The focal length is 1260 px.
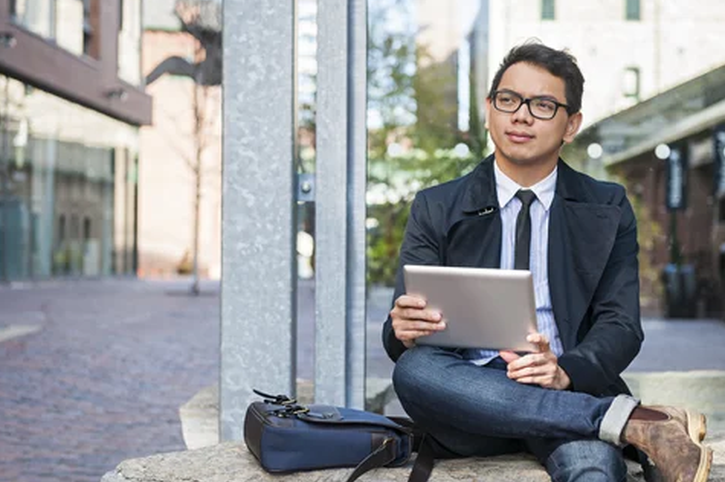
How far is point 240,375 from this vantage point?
3.89 metres

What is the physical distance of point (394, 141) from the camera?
4696mm

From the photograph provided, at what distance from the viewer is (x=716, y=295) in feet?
16.2

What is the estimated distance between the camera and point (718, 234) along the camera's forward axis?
4899 millimetres

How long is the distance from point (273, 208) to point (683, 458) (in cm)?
154

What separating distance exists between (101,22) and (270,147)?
5054 millimetres

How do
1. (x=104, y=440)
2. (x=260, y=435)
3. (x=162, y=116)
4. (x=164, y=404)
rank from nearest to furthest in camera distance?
(x=260, y=435), (x=104, y=440), (x=164, y=404), (x=162, y=116)

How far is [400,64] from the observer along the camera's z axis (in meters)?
4.66

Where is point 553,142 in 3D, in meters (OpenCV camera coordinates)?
(0.52, -0.27, 3.41)

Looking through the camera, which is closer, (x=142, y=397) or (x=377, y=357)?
(x=377, y=357)

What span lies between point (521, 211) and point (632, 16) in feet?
5.84

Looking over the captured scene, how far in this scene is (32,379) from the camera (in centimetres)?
1047

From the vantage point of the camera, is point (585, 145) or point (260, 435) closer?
point (260, 435)

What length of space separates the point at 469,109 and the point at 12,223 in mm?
13332

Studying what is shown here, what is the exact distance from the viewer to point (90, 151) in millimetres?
22721

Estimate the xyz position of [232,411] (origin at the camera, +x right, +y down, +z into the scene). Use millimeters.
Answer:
(-401, 526, 3921)

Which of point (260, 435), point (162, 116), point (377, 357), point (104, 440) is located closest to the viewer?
point (260, 435)

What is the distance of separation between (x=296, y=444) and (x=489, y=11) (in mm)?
2224

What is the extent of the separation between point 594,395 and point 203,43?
2525mm

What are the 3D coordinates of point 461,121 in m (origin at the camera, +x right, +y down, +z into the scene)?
(0.38, -0.45, 4.78)

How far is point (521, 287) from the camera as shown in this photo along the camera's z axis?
9.63 feet

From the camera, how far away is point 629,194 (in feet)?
15.7

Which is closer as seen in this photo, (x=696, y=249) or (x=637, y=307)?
(x=637, y=307)
